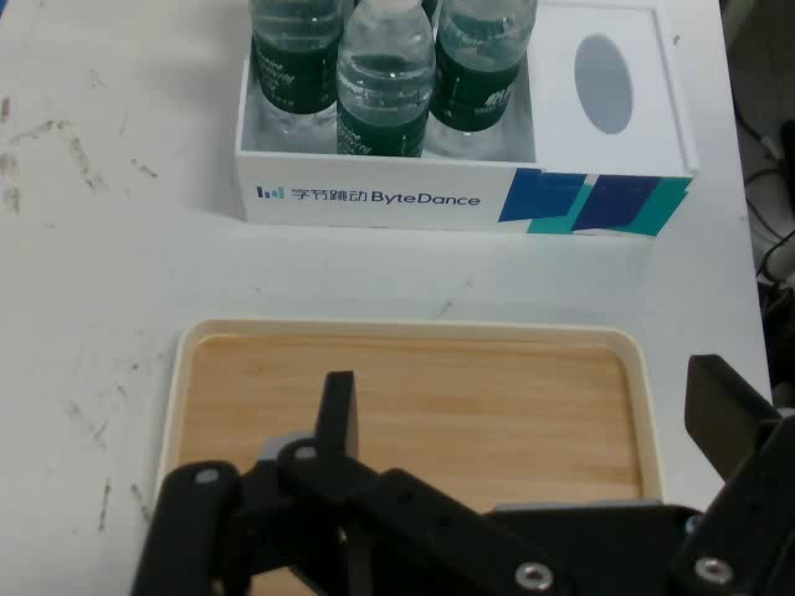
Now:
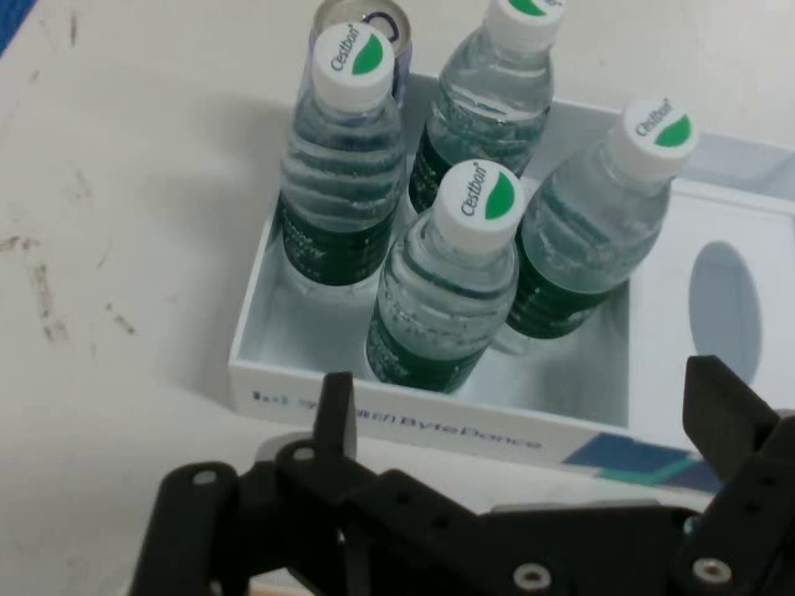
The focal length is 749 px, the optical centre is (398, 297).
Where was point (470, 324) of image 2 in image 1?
[407, 86]
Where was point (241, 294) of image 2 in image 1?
[234, 141]
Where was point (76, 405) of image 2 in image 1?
[121, 230]
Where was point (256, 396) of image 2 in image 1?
[259, 193]
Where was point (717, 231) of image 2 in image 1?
[592, 25]
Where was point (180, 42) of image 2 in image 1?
out of view
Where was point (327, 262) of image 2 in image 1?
[296, 87]
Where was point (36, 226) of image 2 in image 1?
[64, 111]
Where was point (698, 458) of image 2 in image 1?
[594, 182]
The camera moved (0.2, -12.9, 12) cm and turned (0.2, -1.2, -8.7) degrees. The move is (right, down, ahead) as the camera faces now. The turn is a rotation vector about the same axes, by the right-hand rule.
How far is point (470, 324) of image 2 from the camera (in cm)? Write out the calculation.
Same point in image 1: (407, 86)
Lens distortion: small
With the camera's turn undone = (407, 86) rotated by (-0.2, 1.2, 8.7) degrees = (454, 94)
Disparity in y = 94 − 324 = -230 px
Pixels from centre = 94 − 297 = -203 px
Depth = (focal length × move down − pixels from centre × move ahead) / disparity = (749 × (-12.9) − (-203) × 12) / (-230) = (-9662.1 − (-2436)) / (-230) = -7226.1 / (-230) = 31.4 cm
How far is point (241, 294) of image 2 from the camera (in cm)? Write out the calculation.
Same point in image 1: (234, 141)
Lens distortion: small
With the camera's turn undone = (234, 141) rotated by (-0.2, 1.2, 8.7) degrees = (276, 123)
Disparity in y = 123 − 294 = -171 px
Pixels from centre = 123 − 297 = -174 px
Depth = (focal length × move down − pixels from centre × move ahead) / disparity = (749 × (-12.9) − (-174) × 12) / (-171) = (-9662.1 − (-2088)) / (-171) = -7574.1 / (-171) = 44.3 cm
